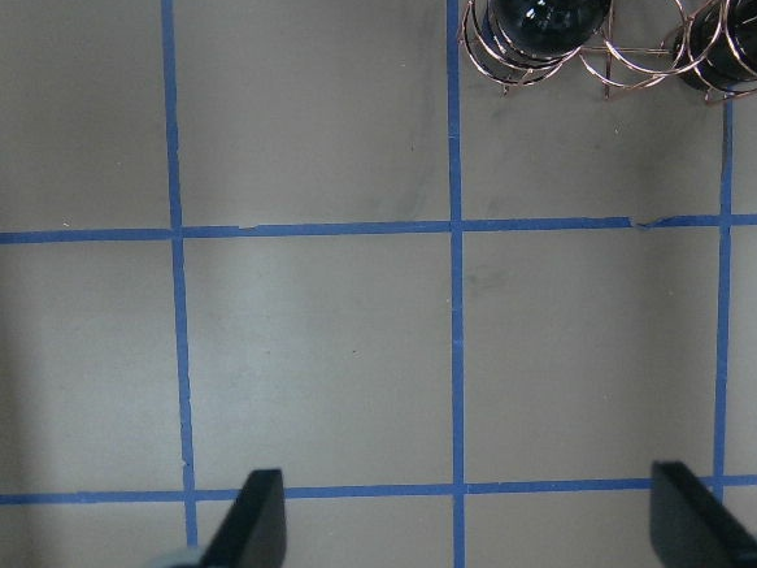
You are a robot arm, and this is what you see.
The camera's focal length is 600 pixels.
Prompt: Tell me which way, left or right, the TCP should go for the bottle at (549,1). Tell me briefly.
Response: Confirmed: right.

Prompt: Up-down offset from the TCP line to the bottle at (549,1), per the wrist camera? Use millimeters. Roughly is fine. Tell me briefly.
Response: Should be 184 mm up.

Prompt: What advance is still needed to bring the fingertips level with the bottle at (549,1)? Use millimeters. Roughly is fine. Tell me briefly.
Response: 193 mm.

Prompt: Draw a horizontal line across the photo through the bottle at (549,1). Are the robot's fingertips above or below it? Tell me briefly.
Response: The robot's fingertips appear below the bottle at (549,1) in the photo.

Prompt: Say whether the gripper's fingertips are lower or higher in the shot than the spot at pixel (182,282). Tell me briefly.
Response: In the shot, the gripper's fingertips appear lower than the spot at pixel (182,282).

